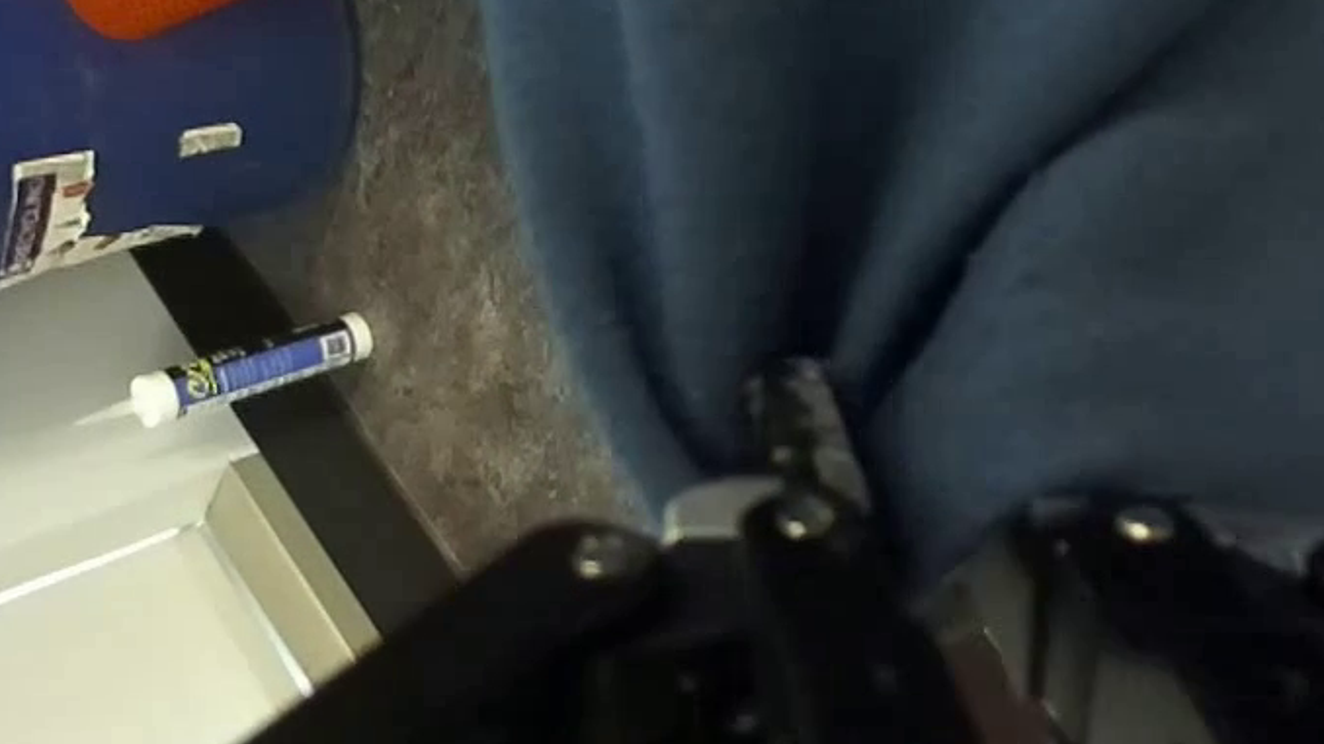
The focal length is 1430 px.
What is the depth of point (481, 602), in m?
0.11
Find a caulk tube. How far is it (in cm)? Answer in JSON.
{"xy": [233, 373], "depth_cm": 171.2}
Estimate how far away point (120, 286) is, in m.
1.78
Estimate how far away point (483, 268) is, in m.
1.63
